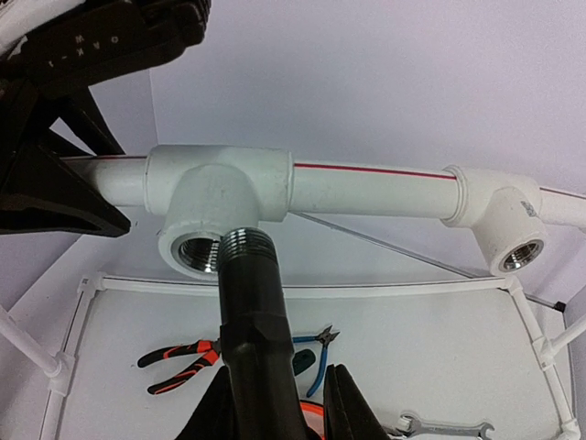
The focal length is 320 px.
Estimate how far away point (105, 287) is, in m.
0.509
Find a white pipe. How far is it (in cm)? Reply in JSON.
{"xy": [326, 188], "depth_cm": 13.6}
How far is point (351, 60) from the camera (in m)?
0.471
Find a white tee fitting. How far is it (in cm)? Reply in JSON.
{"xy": [499, 203], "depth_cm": 13.5}
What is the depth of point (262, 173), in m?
0.128
